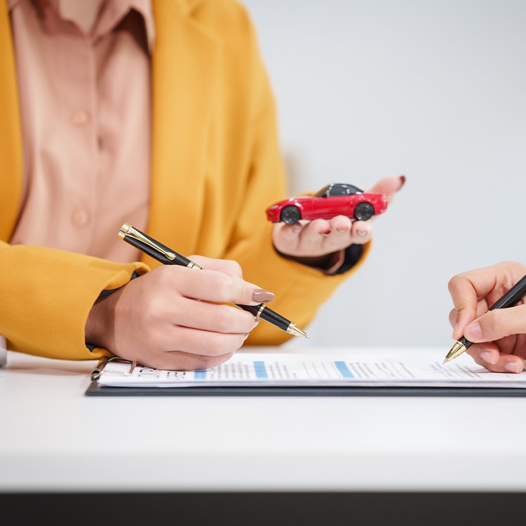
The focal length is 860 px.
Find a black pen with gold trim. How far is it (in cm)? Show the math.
Location: (185, 261)
Edge pixels: (119, 229), (307, 337)
Span in the image = √((307 − 119)² + (337 − 229)²) = 217 px
True span ≈ 13.9 cm
Distance = focal length × true span / span in the image = 860 × 13.9 / 217 = 55.1 cm
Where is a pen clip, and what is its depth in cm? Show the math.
Location: (143, 240)
Edge pixels: (121, 228), (174, 257)
Span in the image = √((174 − 121)² + (257 − 228)²) = 60 px
True span ≈ 3.9 cm
Distance = focal length × true span / span in the image = 860 × 3.9 / 60 = 55.9 cm
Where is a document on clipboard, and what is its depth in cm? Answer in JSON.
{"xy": [327, 376], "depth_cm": 51.8}
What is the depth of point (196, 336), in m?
0.523
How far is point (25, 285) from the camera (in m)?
0.566
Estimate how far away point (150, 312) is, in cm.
52.6
